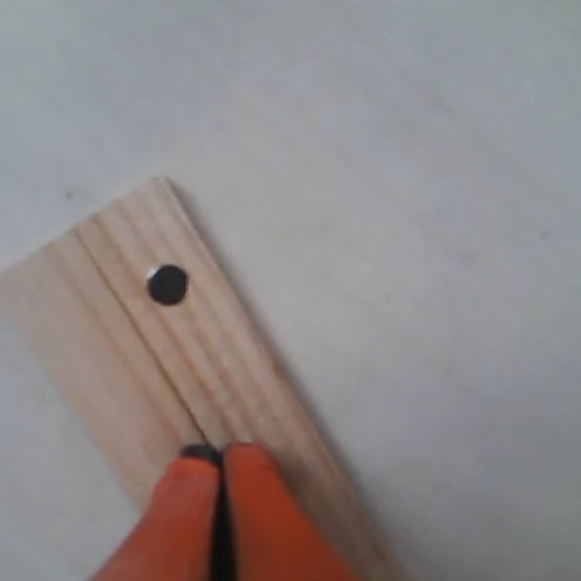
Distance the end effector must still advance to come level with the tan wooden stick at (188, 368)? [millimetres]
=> 15 millimetres
